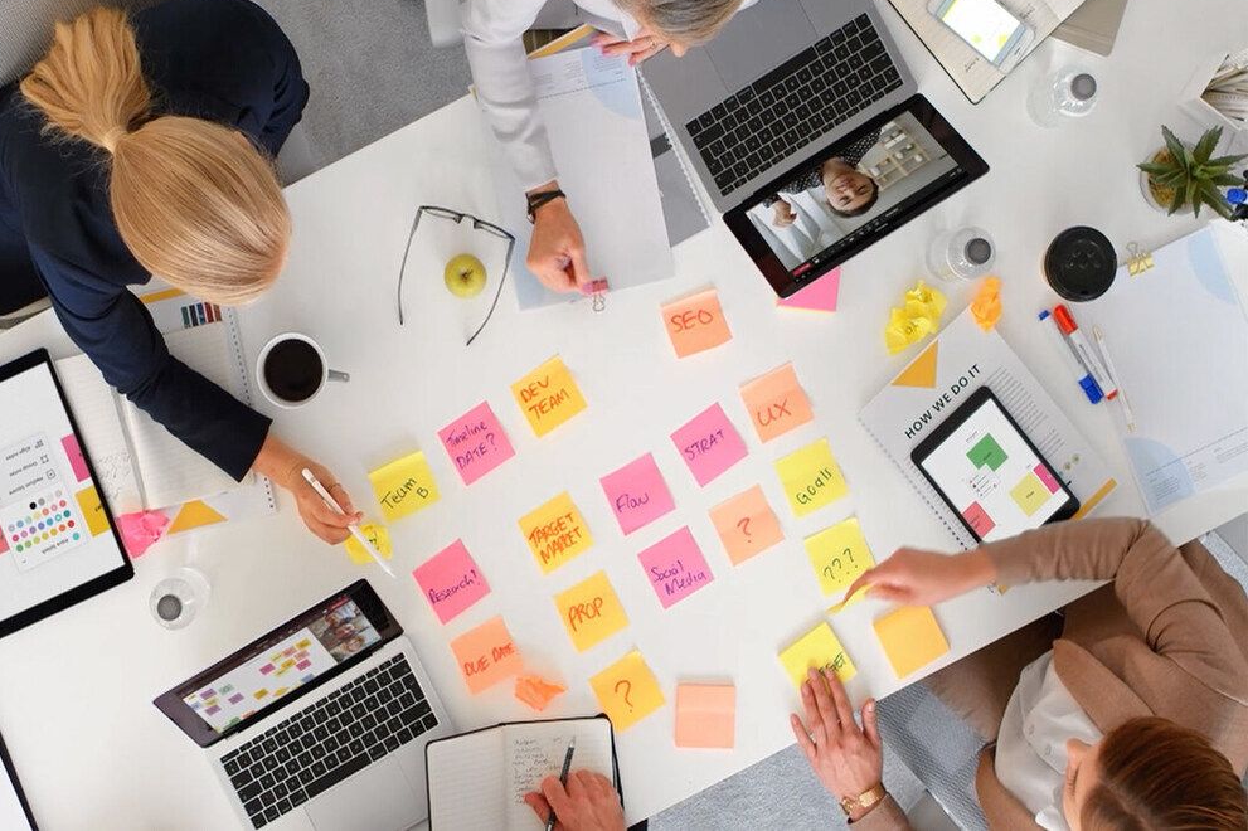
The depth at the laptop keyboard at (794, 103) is 5.0 feet.
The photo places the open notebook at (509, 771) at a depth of 4.9 feet.
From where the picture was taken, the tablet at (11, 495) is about 5.0 feet away.
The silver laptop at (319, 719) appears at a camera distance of 5.0 feet.
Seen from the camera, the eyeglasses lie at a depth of 5.1 feet.
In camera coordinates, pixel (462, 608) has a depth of 5.0 feet.
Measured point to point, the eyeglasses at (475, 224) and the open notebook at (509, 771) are 2.2 feet apart.
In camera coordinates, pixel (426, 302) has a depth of 5.1 feet.
